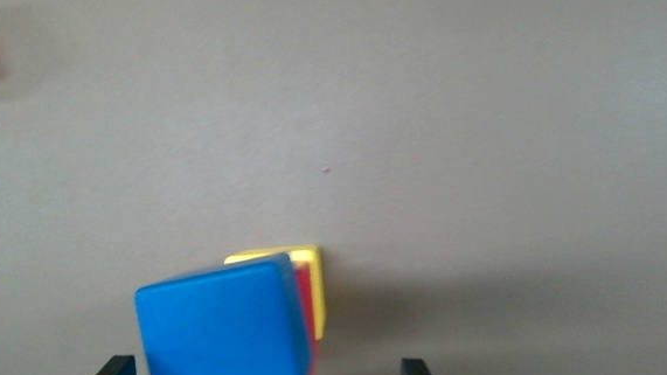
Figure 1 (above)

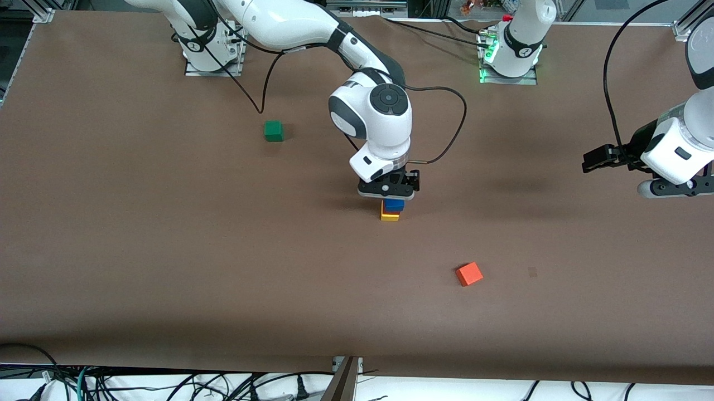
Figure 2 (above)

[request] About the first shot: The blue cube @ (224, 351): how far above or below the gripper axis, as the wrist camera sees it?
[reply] 1.5 cm up in the tool frame.
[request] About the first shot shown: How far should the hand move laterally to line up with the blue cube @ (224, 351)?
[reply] Estimate: 1.4 cm left.
